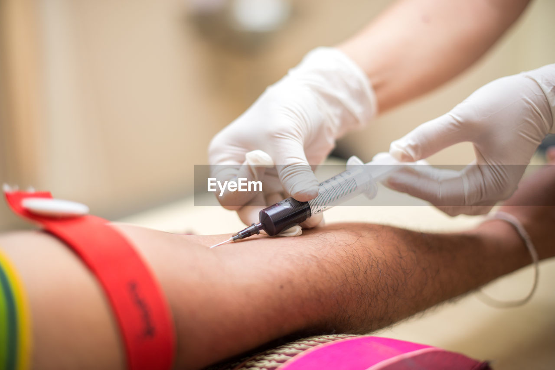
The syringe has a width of 2 centimetres.
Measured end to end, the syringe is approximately 15 centimetres.
